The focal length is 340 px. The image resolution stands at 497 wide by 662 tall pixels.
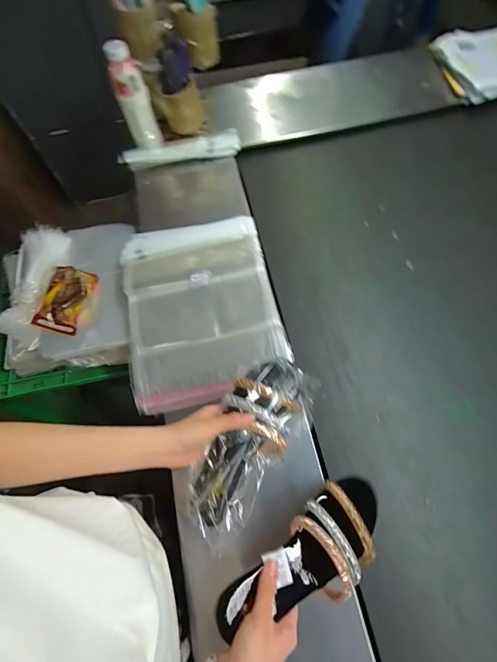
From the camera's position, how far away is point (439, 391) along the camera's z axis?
606 mm

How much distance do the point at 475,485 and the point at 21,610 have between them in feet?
2.02

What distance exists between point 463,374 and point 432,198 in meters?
0.42

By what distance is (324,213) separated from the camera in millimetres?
780

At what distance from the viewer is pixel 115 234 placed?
791 millimetres

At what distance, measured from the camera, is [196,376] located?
60.1 centimetres

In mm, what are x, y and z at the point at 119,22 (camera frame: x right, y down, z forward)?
(-248, -595, 658)

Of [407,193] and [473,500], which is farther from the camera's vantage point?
[407,193]

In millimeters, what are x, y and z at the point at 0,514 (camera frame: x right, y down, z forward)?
(-169, 125, 232)

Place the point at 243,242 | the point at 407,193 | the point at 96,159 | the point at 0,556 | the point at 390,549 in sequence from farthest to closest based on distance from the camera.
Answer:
1. the point at 96,159
2. the point at 407,193
3. the point at 243,242
4. the point at 390,549
5. the point at 0,556

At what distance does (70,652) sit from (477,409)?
0.64 meters

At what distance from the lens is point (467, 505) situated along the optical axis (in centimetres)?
54.3

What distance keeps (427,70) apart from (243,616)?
1.17m

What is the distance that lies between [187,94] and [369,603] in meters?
0.96

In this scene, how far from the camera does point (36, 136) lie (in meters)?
1.41

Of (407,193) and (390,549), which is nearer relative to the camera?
(390,549)

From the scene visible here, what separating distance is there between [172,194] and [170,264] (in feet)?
0.97

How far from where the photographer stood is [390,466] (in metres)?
0.56

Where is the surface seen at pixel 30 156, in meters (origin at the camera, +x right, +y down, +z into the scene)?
(-0.955, -0.765, 1.493)

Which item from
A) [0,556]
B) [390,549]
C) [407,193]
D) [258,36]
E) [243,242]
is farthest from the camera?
[258,36]

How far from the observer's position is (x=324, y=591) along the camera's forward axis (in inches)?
16.21

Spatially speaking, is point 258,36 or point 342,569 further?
point 258,36

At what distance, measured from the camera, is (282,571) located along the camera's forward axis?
400 mm
